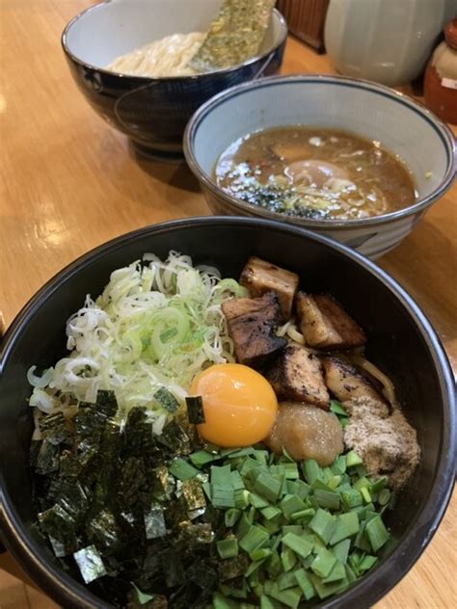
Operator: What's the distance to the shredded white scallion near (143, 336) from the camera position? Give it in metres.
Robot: 0.382 m
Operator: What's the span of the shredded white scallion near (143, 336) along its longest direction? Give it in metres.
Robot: 0.103 m
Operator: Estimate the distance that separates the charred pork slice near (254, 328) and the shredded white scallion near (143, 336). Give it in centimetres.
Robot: 4.8 cm
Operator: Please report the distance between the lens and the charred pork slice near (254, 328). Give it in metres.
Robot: 0.382 m
